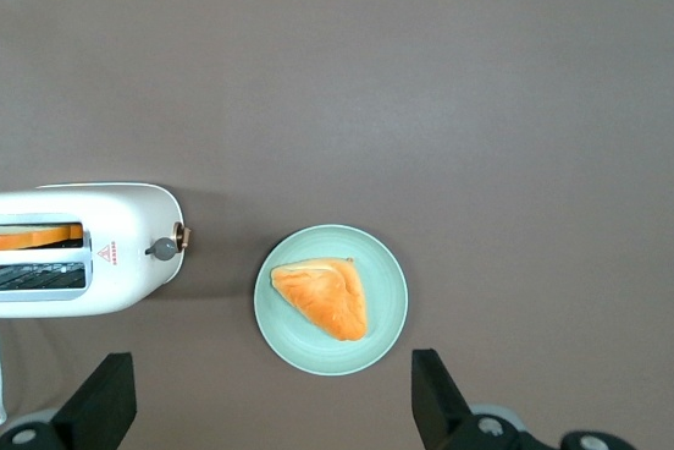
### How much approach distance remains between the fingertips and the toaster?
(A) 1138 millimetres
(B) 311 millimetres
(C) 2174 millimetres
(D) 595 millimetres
(B)

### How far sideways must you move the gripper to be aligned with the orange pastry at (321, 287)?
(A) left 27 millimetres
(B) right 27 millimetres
(B)

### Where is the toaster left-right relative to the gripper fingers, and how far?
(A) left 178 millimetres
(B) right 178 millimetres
(A)

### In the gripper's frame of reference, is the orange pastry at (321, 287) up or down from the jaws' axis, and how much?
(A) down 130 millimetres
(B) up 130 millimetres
(A)

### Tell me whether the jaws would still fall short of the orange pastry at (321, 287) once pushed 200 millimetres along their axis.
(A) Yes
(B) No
(A)

